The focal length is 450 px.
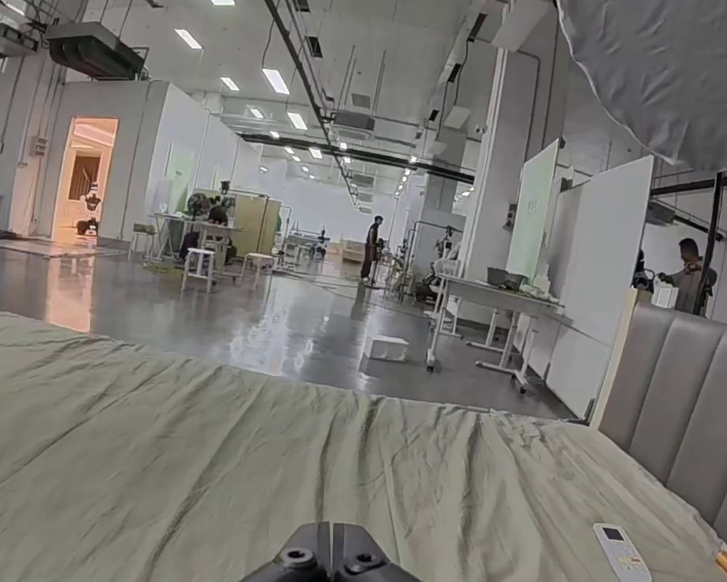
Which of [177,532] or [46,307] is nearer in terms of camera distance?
[177,532]

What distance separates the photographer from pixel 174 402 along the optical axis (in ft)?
2.343

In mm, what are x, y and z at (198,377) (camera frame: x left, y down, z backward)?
(340, 176, -862)

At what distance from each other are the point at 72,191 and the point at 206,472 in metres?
8.044

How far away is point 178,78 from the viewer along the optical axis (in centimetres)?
710.4

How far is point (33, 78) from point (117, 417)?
793.9cm

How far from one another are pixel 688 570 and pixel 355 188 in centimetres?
728.4

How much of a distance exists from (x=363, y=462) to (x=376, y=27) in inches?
297.95

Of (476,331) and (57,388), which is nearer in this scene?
(57,388)

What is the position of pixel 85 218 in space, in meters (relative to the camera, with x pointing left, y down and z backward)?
(4.782, -1.382, -6.706)

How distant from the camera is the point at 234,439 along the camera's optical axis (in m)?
0.635

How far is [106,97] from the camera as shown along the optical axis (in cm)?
633.2

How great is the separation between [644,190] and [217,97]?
24.362ft

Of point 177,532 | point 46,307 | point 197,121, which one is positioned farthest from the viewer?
point 197,121

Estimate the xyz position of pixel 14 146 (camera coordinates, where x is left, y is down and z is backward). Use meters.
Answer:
(5.578, -2.532, -5.541)

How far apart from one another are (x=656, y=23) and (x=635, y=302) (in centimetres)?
72.9

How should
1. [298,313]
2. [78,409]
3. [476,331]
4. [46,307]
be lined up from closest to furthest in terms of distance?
[78,409]
[46,307]
[298,313]
[476,331]

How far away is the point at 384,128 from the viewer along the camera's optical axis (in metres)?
7.801

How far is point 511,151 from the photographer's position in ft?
19.060

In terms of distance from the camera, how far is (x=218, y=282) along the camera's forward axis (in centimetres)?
537.5

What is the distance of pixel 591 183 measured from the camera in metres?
3.326

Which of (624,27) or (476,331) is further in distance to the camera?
(476,331)

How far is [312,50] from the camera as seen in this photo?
732.5cm
